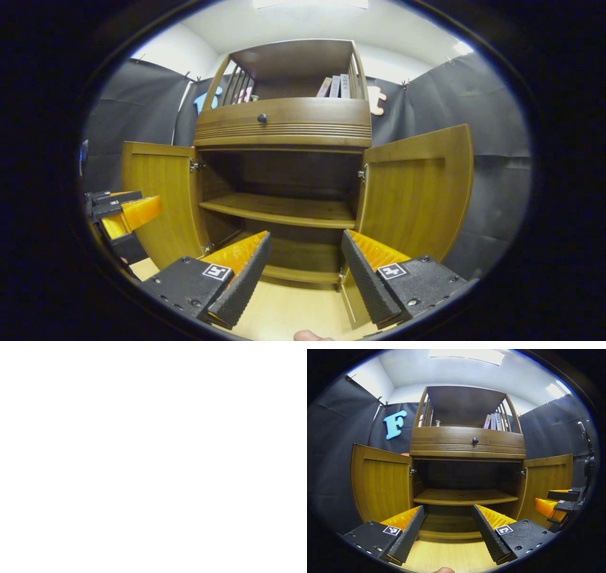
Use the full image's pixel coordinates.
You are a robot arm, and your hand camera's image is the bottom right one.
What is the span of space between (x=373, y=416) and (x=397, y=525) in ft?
3.670

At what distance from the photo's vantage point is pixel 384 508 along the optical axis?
201mm

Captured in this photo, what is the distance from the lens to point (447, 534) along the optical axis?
0.388 m

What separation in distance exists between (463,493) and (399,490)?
0.352m

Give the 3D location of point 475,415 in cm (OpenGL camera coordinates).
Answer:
(17.0, 45.7, -78.1)

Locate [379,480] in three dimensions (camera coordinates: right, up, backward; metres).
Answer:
(-0.204, -0.059, -0.202)

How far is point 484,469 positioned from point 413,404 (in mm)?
1062

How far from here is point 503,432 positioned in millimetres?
402

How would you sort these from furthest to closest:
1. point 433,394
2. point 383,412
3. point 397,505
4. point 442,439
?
point 383,412
point 433,394
point 442,439
point 397,505

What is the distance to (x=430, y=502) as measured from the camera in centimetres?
37.9

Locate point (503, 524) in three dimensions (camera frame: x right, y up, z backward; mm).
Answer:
(51, -75, -74)

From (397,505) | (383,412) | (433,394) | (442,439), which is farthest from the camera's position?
(383,412)

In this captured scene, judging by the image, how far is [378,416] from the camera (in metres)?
0.707

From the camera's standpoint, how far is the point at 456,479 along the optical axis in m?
0.763

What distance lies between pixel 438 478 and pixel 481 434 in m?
0.515

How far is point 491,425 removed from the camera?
0.637 metres

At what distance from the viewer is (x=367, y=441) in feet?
1.978

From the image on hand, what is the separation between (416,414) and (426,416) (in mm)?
169

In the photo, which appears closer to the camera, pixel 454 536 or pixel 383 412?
pixel 454 536

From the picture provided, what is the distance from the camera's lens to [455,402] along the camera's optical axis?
0.642 metres

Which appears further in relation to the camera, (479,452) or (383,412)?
(383,412)

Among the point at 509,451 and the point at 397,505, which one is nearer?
the point at 397,505

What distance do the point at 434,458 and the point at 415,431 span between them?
0.523 ft
